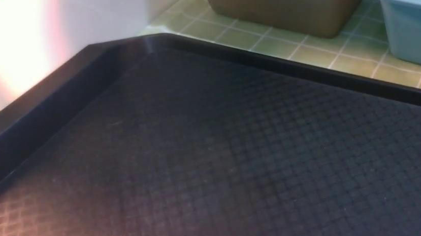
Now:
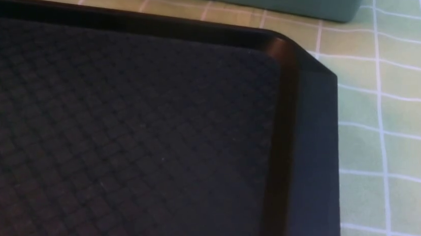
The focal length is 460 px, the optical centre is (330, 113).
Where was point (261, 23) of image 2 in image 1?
out of view
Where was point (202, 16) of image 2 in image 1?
[419, 82]
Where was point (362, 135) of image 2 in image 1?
out of view
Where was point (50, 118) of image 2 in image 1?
[313, 154]
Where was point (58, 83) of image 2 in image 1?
[318, 128]
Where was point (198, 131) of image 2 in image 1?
[411, 181]
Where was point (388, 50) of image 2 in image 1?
out of view
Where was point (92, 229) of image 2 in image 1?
out of view
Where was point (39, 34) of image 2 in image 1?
[306, 89]
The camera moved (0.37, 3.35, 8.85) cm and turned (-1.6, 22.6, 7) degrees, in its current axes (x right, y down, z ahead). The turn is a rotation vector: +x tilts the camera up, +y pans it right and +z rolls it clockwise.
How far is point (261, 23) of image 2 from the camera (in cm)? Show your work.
In image 1: out of view, so can't triangulate
Estimated depth ≈ 37.3 cm
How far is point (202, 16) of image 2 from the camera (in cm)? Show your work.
In image 1: (419, 82)
Lens distortion: small
Without the rotation = (419, 82) rotated by (1.6, -22.6, -7) degrees = (230, 69)
Shift in y = 69 - 16 = 53 px
Pixels from centre = 69 - 113 = -44 px
Depth = (focal length * move down - pixels from centre * move ahead) / shift = (460 * 3.35 - (-44) * 8.85) / 53 = (1541 - (-389.4)) / 53 = 1930.4 / 53 = 36.4 cm
